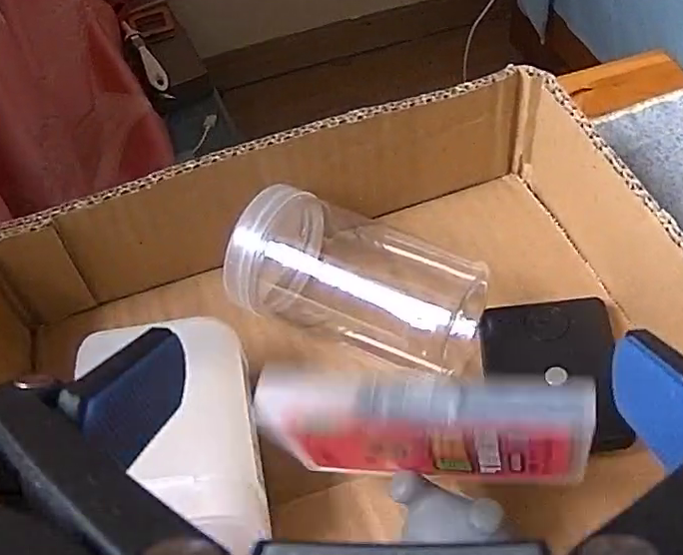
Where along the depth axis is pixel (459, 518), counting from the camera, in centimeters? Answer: approximately 20.8 cm
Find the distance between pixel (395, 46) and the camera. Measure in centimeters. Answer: approximately 129.1 cm
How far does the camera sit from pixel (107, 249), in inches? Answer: approximately 11.7 in
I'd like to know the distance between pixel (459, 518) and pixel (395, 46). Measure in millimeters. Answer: approximately 1189 mm
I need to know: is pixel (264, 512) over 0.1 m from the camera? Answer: yes
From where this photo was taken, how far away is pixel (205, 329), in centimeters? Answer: approximately 26.0 cm
